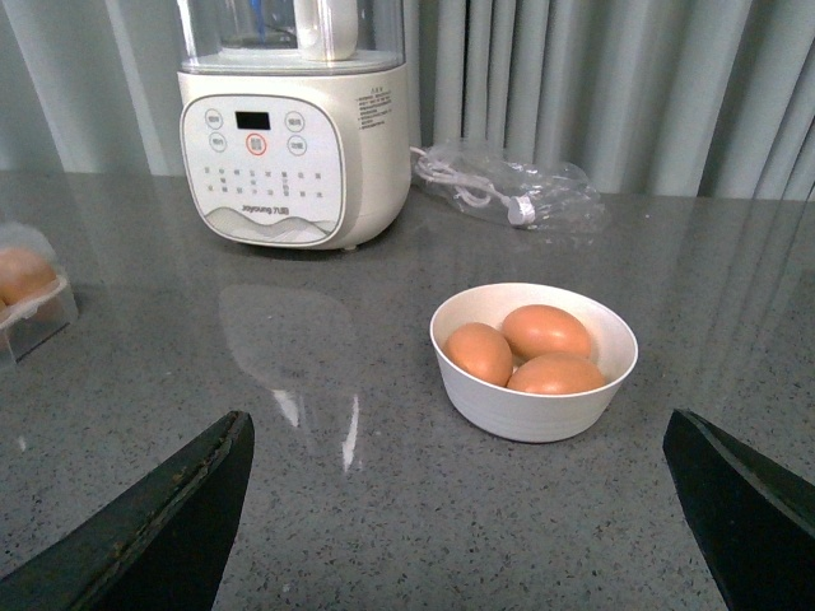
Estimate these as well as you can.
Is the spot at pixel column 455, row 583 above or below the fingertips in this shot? below
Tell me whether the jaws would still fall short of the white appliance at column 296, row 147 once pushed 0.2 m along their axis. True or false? true
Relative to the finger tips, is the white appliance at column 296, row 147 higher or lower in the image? higher
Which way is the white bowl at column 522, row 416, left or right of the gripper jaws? right
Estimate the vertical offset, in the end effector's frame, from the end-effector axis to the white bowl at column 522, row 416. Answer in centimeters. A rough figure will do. down: 11 cm
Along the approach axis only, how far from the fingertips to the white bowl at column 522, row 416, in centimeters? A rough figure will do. 12 cm
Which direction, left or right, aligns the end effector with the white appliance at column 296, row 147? left
